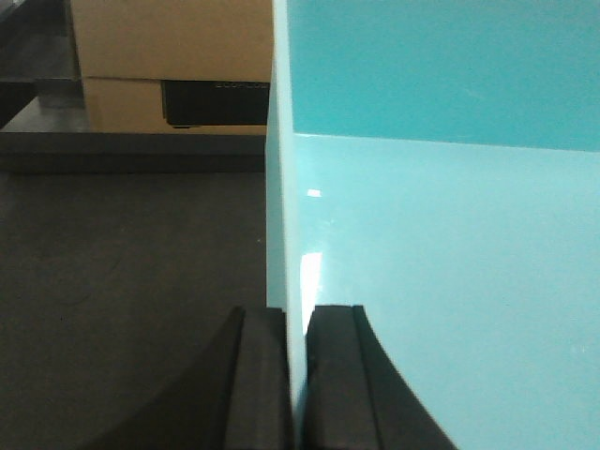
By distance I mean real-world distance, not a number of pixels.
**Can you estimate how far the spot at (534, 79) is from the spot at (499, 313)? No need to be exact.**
123 millimeters

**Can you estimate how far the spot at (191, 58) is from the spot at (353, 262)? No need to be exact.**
580 millimeters

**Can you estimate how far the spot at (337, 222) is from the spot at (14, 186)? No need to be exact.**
678 millimeters

